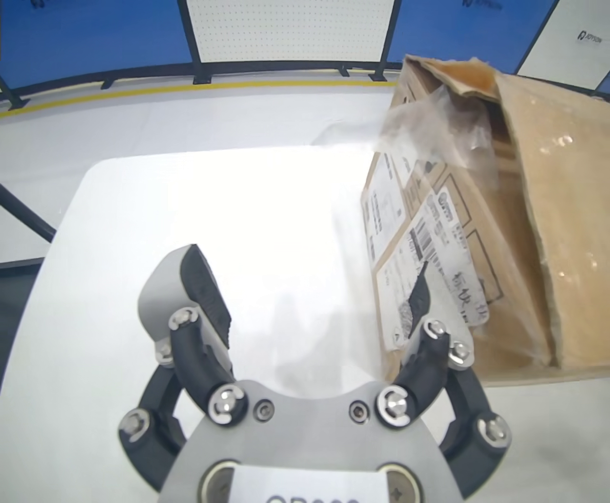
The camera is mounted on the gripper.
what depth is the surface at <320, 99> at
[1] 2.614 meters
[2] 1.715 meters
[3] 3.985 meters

[2] 1.715 meters

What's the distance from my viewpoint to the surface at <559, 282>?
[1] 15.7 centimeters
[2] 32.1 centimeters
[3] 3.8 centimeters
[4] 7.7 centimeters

[4] 7.7 centimeters

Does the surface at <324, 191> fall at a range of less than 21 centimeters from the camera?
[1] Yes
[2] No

[2] No

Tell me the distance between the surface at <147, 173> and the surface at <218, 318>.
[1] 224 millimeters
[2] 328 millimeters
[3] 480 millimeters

[2] 328 millimeters

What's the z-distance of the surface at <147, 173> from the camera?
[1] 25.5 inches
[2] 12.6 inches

[2] 12.6 inches

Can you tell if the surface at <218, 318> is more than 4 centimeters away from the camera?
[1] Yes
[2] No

[1] Yes

